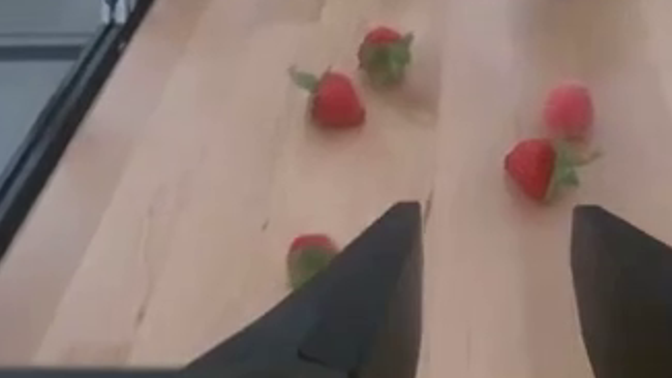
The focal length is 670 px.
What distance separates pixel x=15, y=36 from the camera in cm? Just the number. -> 198.3
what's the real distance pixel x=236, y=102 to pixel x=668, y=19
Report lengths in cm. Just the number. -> 30.4
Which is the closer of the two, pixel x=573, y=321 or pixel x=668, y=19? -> pixel x=573, y=321
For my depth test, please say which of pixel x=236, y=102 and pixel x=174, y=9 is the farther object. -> pixel x=174, y=9
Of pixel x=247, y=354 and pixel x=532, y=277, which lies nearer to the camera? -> pixel x=247, y=354
